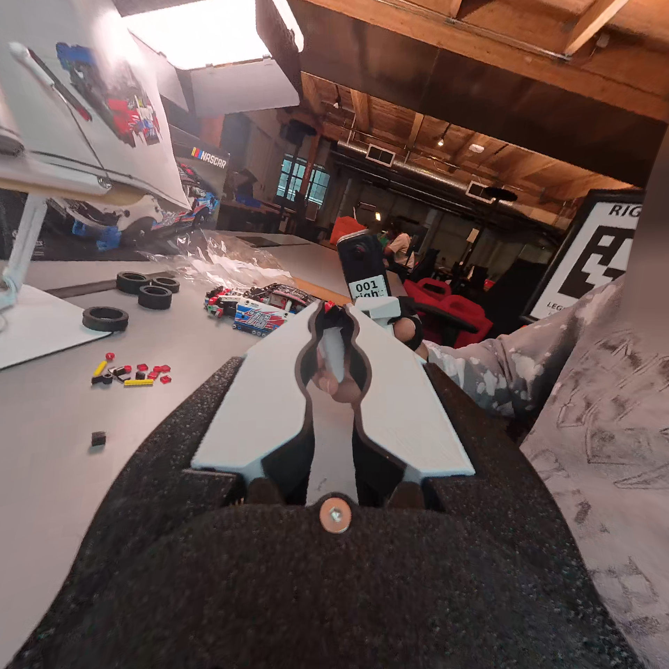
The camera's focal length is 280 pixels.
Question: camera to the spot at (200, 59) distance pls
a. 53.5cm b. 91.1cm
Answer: a. 53.5cm

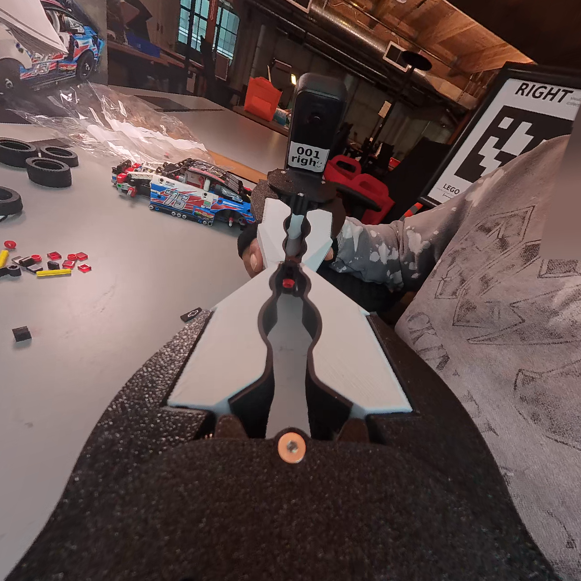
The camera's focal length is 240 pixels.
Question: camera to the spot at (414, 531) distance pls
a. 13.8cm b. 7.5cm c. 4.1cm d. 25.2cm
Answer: c. 4.1cm

